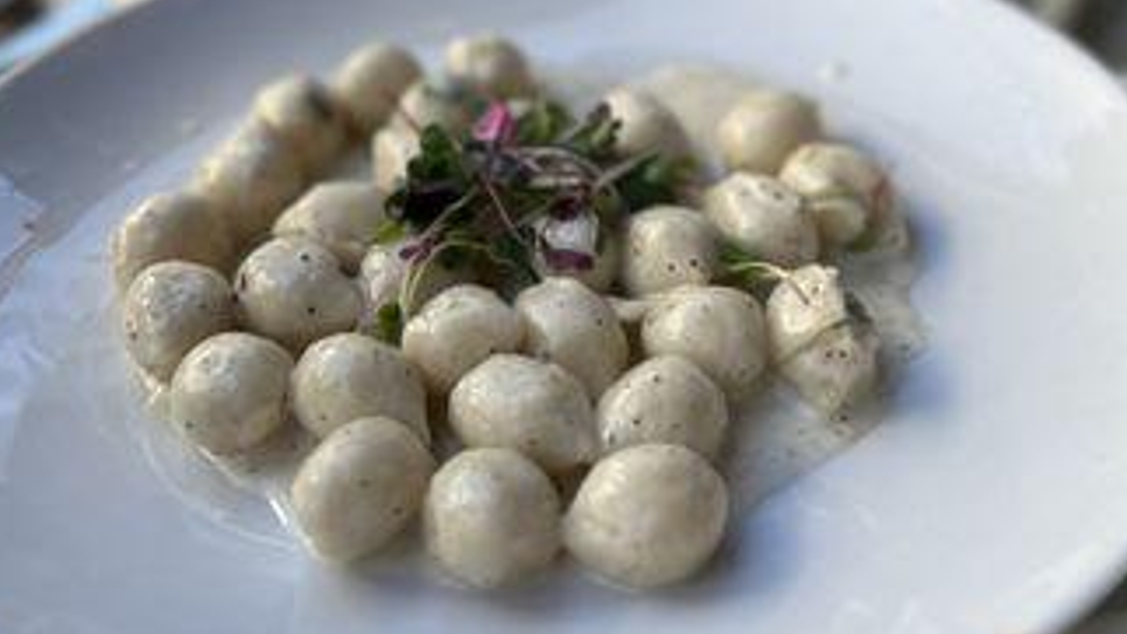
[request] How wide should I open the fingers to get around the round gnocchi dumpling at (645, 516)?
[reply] I'd put it at 2.9 cm.
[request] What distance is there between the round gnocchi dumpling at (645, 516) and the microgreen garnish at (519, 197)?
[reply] About 10.0 cm apart.
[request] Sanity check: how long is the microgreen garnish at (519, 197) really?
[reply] Probably 6.7 cm.
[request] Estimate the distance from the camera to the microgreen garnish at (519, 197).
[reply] About 43.7 cm from the camera.
